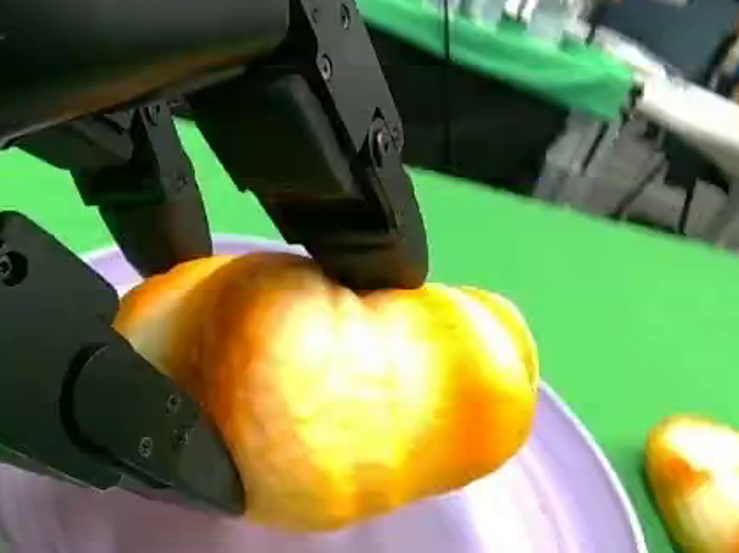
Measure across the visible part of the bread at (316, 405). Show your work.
Real size ≈ 4.7 cm
Edge pixels: (293, 528), (340, 287)
Size in the image = √((340 − 293)² + (528 − 287)²) = 246 px
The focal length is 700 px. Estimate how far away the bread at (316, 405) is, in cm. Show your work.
Distance from the camera = focal length × real size ÷ size in the image = 700 × 4.7 ÷ 246 = 13.4 cm
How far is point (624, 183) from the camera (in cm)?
297.8
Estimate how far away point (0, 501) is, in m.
0.146
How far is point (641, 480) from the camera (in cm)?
26.0
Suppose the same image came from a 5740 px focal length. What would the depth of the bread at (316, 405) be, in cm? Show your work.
Distance from the camera = focal length × real size ÷ size in the image = 5740 × 4.7 ÷ 246 = 109.7 cm
